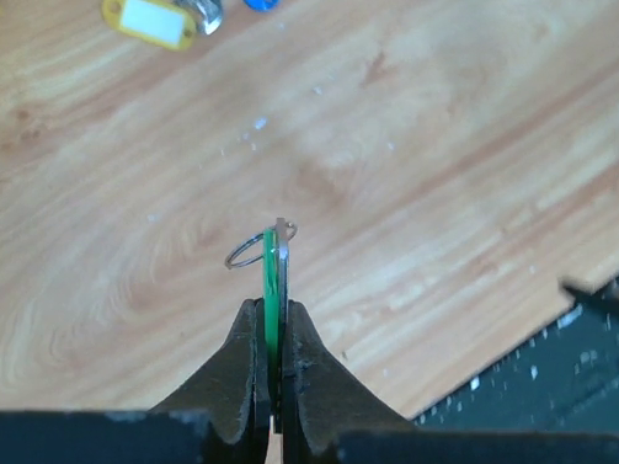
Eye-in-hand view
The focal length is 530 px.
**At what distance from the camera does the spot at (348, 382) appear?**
89 mm

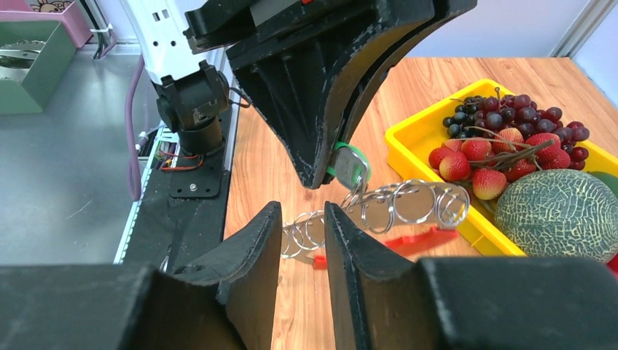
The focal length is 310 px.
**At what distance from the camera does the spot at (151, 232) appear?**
409 mm

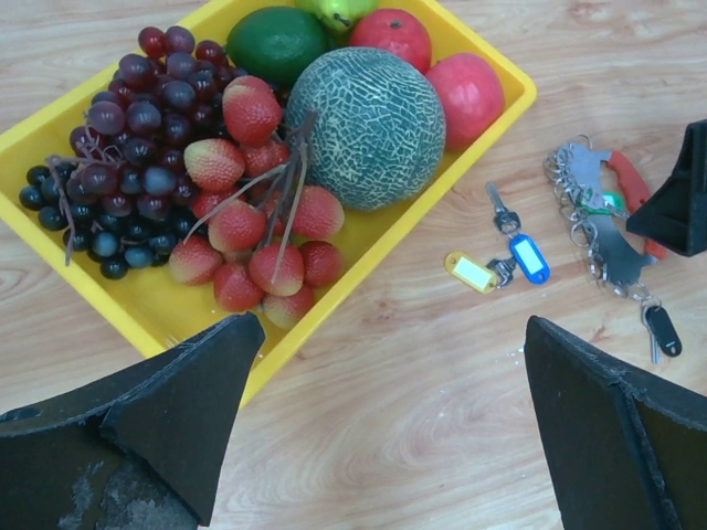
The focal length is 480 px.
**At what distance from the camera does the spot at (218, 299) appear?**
341 mm

